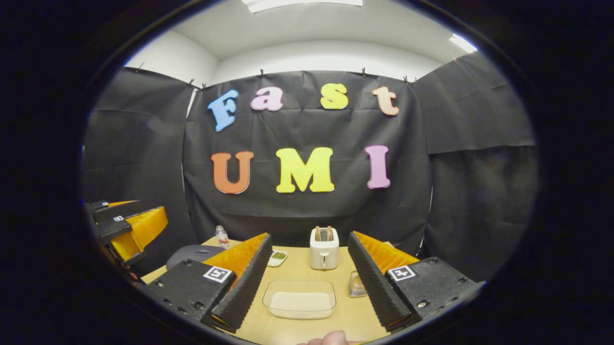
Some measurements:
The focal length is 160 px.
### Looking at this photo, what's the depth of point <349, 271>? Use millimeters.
547 mm

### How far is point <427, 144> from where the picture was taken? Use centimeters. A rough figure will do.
92 cm

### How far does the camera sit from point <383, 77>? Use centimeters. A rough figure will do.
103 cm

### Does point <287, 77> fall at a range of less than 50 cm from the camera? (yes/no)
No

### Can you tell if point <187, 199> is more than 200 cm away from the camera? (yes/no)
No

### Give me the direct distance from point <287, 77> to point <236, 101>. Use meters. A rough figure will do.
0.45 m

